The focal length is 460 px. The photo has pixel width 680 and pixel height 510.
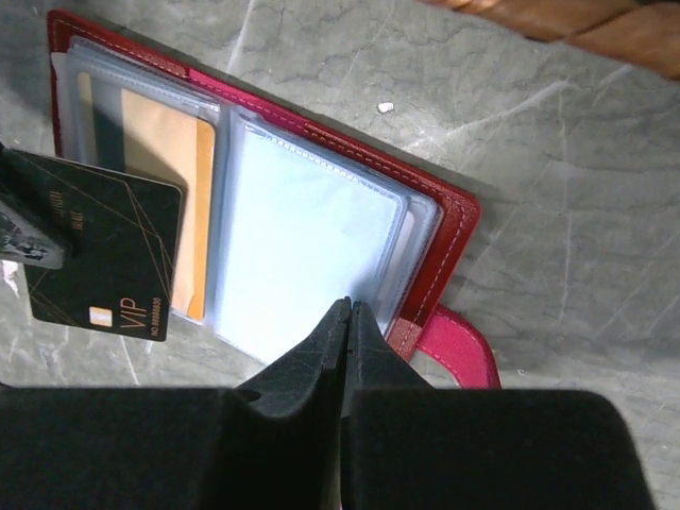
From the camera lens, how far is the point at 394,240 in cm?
13.9

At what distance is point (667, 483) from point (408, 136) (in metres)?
0.143

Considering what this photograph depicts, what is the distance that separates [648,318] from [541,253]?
0.035m

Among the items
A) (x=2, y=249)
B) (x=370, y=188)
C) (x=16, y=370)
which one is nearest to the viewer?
(x=370, y=188)

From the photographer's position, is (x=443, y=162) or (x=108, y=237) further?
(x=108, y=237)

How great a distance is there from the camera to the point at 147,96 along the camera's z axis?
150 mm

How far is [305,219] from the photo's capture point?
0.489ft

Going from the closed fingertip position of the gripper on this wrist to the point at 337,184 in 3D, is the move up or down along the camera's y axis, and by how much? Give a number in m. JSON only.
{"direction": "up", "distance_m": 0.039}

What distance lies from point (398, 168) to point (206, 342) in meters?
0.134

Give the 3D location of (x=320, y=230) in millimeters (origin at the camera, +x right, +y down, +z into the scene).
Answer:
(-6, -8, 148)

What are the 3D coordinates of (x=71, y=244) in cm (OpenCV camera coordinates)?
(-9.8, -0.4, 17.4)

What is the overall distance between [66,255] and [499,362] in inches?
6.25

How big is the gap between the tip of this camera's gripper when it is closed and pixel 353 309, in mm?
16

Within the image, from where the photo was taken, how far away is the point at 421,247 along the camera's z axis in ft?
0.454

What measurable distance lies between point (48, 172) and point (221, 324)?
0.081 metres

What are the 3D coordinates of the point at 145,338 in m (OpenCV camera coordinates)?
(-0.086, 0.037, 0.208)

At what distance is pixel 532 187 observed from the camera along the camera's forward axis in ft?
0.399

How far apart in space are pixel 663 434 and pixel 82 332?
0.278m

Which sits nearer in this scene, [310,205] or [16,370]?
[310,205]

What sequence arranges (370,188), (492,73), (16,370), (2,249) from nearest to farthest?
(492,73), (370,188), (2,249), (16,370)

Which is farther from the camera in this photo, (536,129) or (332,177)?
(332,177)

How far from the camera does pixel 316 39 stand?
0.424 feet

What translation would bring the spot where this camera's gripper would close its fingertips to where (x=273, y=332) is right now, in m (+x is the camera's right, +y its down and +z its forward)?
(-0.029, 0.012, 0.029)

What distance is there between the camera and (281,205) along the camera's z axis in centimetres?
15.0

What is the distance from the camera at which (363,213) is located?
0.457ft

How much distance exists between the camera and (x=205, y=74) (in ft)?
0.484

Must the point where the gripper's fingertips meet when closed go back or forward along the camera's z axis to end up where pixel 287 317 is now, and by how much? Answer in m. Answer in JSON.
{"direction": "forward", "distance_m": 0.023}
